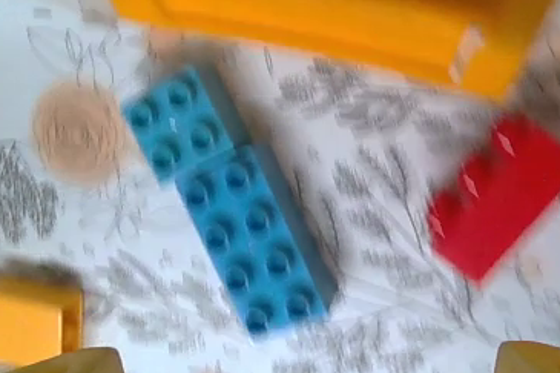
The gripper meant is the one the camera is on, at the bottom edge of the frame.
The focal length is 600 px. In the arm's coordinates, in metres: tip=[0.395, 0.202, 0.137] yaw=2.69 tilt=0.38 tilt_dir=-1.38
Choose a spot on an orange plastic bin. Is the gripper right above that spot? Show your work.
Orange plastic bin: at (298, 8)
Where the gripper would land: (386, 197)
Error right in the picture ~ -0.019 m
Error up in the picture ~ 0.063 m
Picture right, in the arm's axes = (cos(yaw), sin(yaw)) = (cos(2.69), sin(2.69)) = (-0.900, 0.436)
Picture up, in the arm's axes = (-sin(yaw), cos(yaw)) = (-0.436, -0.900)
Move = error right * picture right + error up * picture up = -0.019 * (-0.900, 0.436) + 0.063 * (-0.436, -0.900) = (-0.010, -0.065) m
New position = tip + move = (0.395, 0.202) + (-0.010, -0.065) = (0.385, 0.137) m
Distance to move = sqrt((-0.010)**2 + (-0.065)**2) = 0.066 m
Lined up (within 0.02 m)? 0.066 >= 0.02, so no
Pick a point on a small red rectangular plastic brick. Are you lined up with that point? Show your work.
Small red rectangular plastic brick: at (505, 194)
Where the gripper would land: (386, 197)
Error right in the picture ~ 0.037 m
Error up in the picture ~ 0.010 m
Picture right, in the arm's axes = (cos(yaw), sin(yaw)) = (cos(2.69), sin(2.69)) = (-0.900, 0.436)
Picture up, in the arm's axes = (-sin(yaw), cos(yaw)) = (-0.436, -0.900)
Move = error right * picture right + error up * picture up = 0.037 * (-0.900, 0.436) + 0.010 * (-0.436, -0.900) = (-0.038, 0.007) m
New position = tip + move = (0.395, 0.202) + (-0.038, 0.007) = (0.357, 0.209) m
Distance to move = sqrt((-0.038)**2 + 0.007**2) = 0.039 m
Lined up (within 0.02 m)? 0.039 >= 0.02, so no
